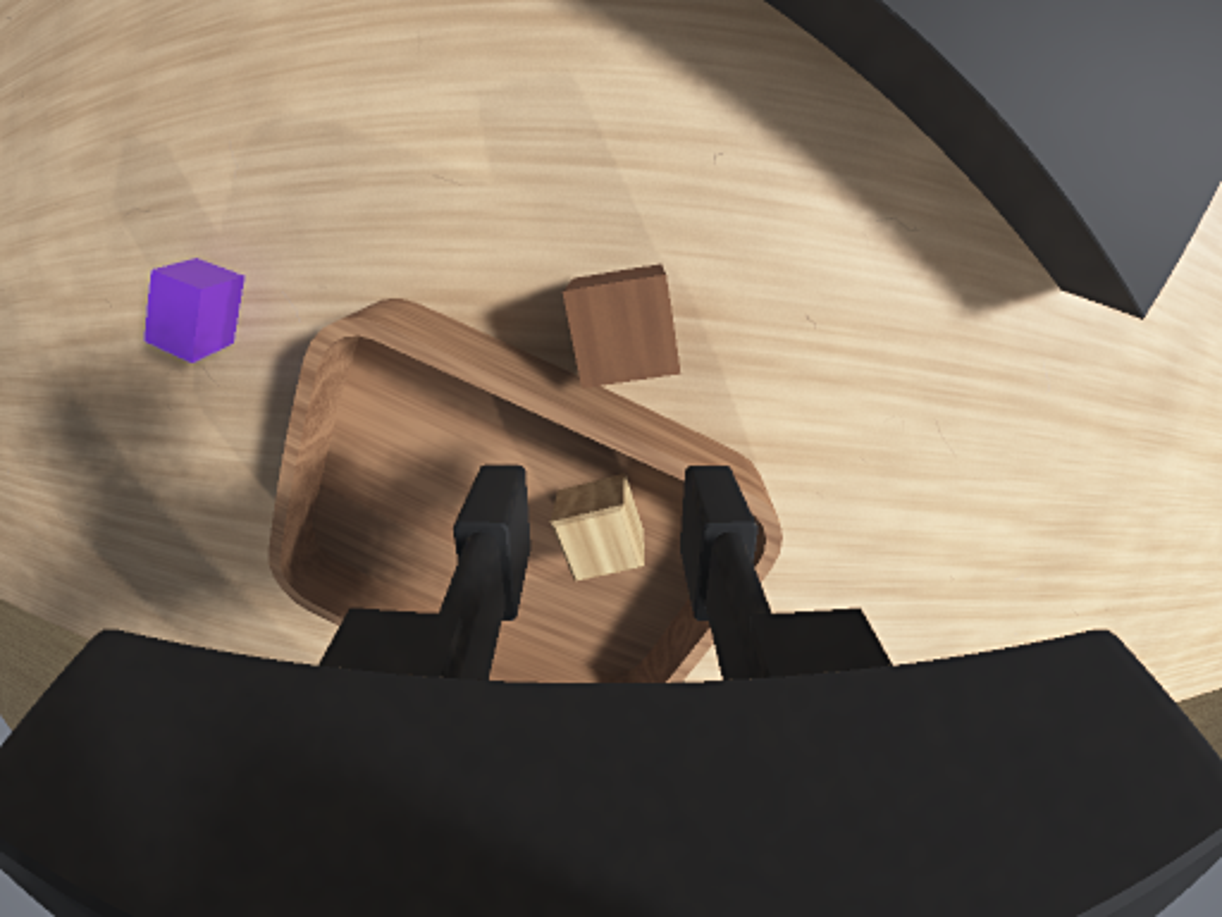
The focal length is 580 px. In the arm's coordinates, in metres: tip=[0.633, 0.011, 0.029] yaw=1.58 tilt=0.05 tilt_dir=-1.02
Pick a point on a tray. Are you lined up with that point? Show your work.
Tray: pixel (421, 457)
Spot straight below the gripper: (612, 434)
Gap right in the picture ≈ -0.066 m
Gap up in the picture ≈ -0.020 m
Picture right, in the arm's axes = (cos(yaw), sin(yaw)) = (cos(1.58), sin(1.58)) = (-0.009, 1.000)
Picture up, in the arm's axes = (-sin(yaw), cos(yaw)) = (-1.000, -0.009)
Move = gap right × picture right + gap up × picture up = -0.066 × (-0.009, 1.000) + (-0.020) × (-1.000, -0.009) = (0.021, -0.066) m
Goal = tip + move = (0.633, 0.011) + (0.021, -0.066) = (0.654, -0.055) m
Distance to move = √(0.021² + (-0.066)²) = 0.069 m
Lined up (within 0.02 m)? 0.069 ≥ 0.02, so no
